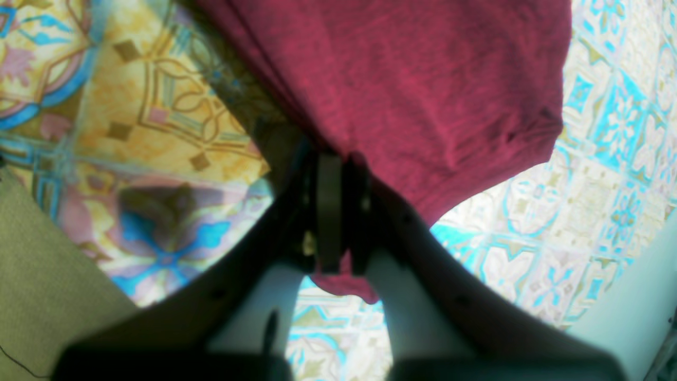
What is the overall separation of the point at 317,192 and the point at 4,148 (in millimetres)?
125

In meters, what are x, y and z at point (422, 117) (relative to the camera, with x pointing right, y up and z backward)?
(0.045, 0.039, -0.154)

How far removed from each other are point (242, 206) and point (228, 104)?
0.052 meters

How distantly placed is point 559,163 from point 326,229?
0.262 m

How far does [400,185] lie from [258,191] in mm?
78

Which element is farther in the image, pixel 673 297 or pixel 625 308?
pixel 673 297

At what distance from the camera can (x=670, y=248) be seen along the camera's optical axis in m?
0.438

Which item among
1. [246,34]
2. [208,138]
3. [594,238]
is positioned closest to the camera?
[246,34]

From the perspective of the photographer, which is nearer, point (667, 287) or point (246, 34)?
point (246, 34)

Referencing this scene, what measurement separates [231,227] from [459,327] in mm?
128

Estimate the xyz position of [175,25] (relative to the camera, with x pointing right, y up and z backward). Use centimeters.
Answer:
(-7.0, 7.1, -12.4)

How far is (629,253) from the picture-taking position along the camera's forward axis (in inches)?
14.61

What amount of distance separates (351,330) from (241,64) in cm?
18.3

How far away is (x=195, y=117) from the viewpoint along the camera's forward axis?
0.135 metres

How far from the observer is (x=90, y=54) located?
115mm

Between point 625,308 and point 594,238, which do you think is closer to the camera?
point 594,238

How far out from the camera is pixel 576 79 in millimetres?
242

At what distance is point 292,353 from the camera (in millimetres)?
189

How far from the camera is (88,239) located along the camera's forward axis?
0.420 ft

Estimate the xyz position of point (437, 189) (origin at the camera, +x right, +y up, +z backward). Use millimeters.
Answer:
(60, 1, -174)

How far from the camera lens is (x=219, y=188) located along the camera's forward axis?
147 millimetres

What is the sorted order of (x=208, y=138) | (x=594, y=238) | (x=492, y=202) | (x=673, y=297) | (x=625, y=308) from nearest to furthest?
(x=208, y=138) < (x=492, y=202) < (x=594, y=238) < (x=625, y=308) < (x=673, y=297)

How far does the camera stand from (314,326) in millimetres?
193
